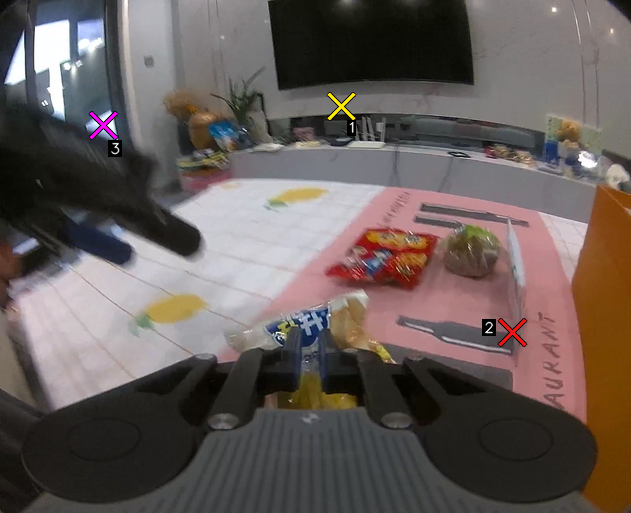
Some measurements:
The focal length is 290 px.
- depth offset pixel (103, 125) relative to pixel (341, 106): 0.298 m
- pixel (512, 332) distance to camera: 0.190 m
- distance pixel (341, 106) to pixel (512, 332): 1.775 m
